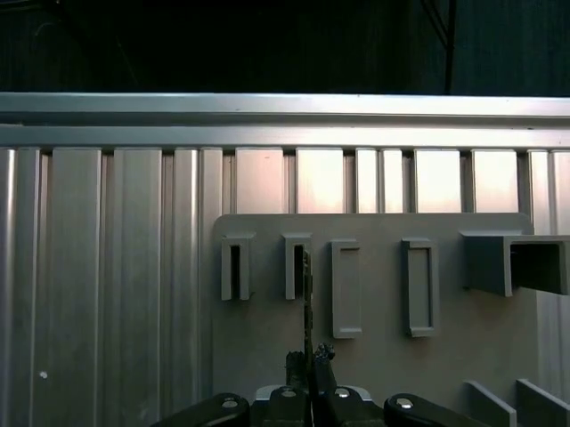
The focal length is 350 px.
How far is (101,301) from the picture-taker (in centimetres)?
22.3

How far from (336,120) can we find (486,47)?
118.9cm

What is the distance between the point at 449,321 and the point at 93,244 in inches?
9.18

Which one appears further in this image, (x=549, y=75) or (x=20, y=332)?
(x=549, y=75)

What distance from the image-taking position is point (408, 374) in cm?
22.2

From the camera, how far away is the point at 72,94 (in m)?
0.229

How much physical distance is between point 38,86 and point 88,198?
1.113 m

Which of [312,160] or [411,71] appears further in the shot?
[411,71]

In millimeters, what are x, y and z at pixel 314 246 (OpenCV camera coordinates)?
(20, 18, 223)

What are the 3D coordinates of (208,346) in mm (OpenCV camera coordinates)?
(-48, 81, 224)

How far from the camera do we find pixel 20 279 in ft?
0.727

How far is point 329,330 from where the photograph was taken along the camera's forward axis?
220 mm

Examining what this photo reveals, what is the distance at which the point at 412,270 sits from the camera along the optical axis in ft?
0.708

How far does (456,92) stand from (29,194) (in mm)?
1199

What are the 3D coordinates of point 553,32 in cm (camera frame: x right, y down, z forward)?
(88.5, -61.1, 114.6)

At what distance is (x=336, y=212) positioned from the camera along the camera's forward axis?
0.756 feet

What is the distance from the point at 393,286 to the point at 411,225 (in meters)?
0.041

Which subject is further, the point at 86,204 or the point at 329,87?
the point at 329,87

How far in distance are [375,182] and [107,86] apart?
3.595 ft

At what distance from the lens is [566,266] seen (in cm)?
19.0

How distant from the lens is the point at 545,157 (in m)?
0.239
